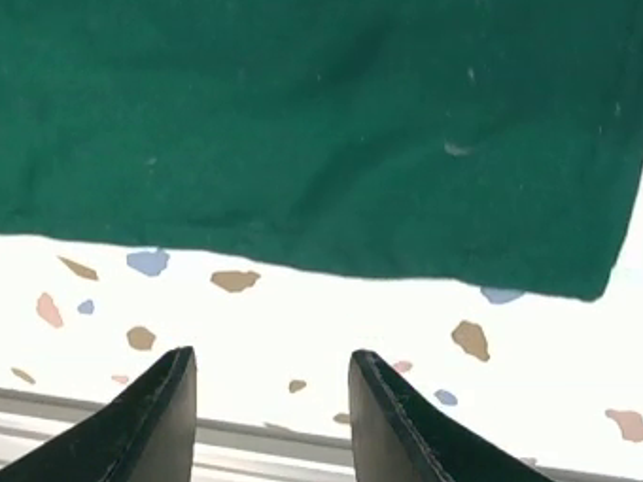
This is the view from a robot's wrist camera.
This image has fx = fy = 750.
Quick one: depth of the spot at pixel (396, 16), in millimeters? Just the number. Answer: 182
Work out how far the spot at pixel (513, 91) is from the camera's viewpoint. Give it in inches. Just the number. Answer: 7.2
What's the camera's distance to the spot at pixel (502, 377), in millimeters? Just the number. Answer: 256
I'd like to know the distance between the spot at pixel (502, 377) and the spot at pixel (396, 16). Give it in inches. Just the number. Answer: 5.2
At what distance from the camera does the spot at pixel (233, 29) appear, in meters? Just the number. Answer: 0.195
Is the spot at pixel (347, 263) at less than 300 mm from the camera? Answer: yes
